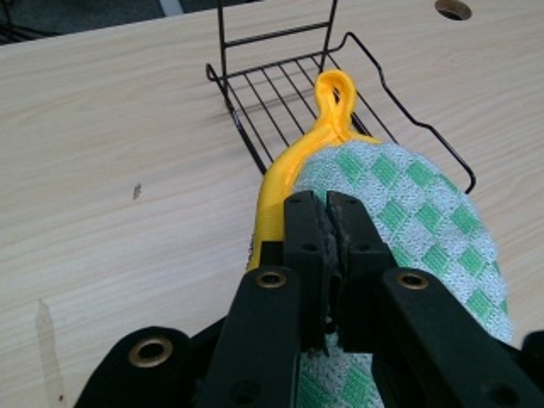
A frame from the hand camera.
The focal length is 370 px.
Need depth of pixel column 31, row 114 from the camera.
That's 342 mm.
Need depth of pixel column 106, row 128 from the camera.
That's 339 mm.
Need depth of pixel column 514, row 284 from the camera.
That's 283 mm.
Need depth of pixel column 488, row 94 from the camera.
That's 393 mm.
Need depth of pixel column 255, row 104 from the camera.
That's 363 mm.
Need depth of pixel column 16, row 153 from the camera.
That's 320 mm.
